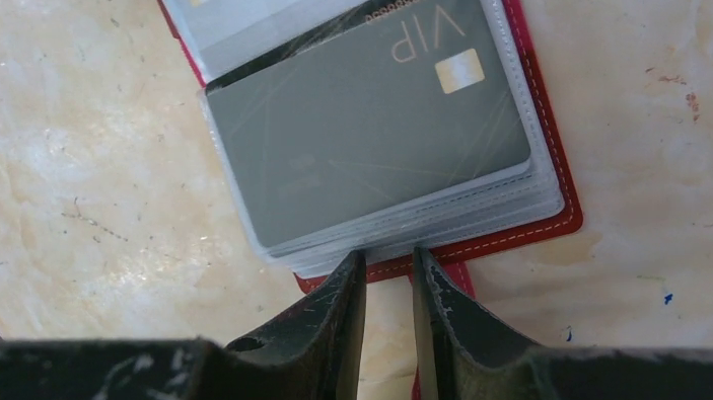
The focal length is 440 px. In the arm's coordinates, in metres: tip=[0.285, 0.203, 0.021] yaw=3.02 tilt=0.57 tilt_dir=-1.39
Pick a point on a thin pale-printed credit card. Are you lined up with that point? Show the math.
Thin pale-printed credit card: at (369, 121)
Where the gripper would land: (389, 257)
Offset right in the image ≈ -0.004 m
Offset up in the image ≈ 0.048 m
Image right, in the arm's axes = (cos(yaw), sin(yaw)) = (cos(3.02), sin(3.02)) = (-0.993, 0.121)
Image up, in the arm's axes = (-sin(yaw), cos(yaw)) = (-0.121, -0.993)
Move = offset right × image right + offset up × image up = -0.004 × (-0.993, 0.121) + 0.048 × (-0.121, -0.993) = (-0.002, -0.048) m
New position = tip + move = (0.285, 0.203) + (-0.002, -0.048) = (0.283, 0.155) m
Distance to move = √((-0.002)² + (-0.048)²) = 0.048 m
Lined up (within 0.02 m)? 0.048 ≥ 0.02, so no
